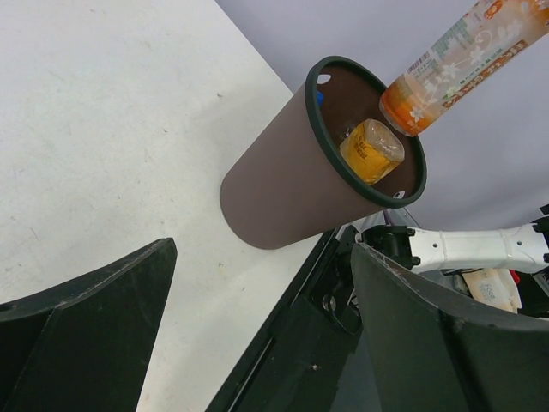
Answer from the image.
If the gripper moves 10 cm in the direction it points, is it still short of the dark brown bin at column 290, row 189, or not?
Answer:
yes
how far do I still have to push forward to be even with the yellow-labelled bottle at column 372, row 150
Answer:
Roughly 19.8 cm ahead of the tips.
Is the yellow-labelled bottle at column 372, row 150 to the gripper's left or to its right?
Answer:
Right!
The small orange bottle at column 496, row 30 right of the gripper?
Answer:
yes
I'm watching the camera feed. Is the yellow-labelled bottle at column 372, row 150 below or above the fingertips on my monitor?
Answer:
In the image, the yellow-labelled bottle at column 372, row 150 is above the fingertips.
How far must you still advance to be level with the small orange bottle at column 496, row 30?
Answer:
Estimated 22.7 cm.
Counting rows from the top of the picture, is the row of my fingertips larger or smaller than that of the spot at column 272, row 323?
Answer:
The row number is smaller for the fingertips.
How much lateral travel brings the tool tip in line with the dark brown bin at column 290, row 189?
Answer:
2.3 cm to the right to line up with the dark brown bin at column 290, row 189.
